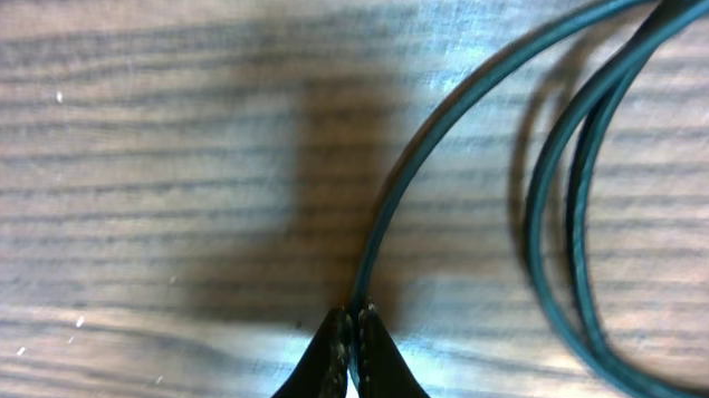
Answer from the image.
In camera coordinates, the spot at pixel 249,144 has a depth of 3.4in.
The camera depth at the spot at pixel 465,367 is 3.9in.
The straight-line distance between the spot at pixel 118,47 and the spot at pixel 221,19 is 1.0in.
